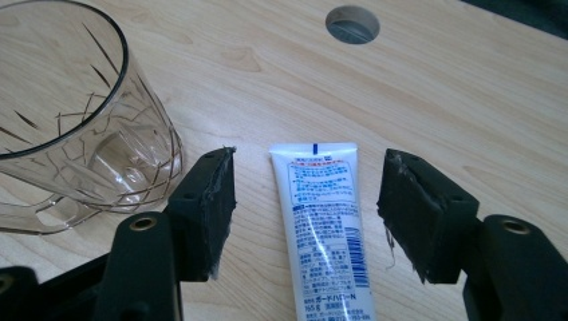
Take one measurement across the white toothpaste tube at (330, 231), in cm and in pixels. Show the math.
Actual size ~ 4.2 cm
Endpoints: (287, 236), (360, 228)
Size in pixels = sqrt((360 - 287)**2 + (236 - 228)**2) = 73 px
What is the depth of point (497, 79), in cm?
24.5
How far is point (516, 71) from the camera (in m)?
0.249
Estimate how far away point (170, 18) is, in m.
0.263
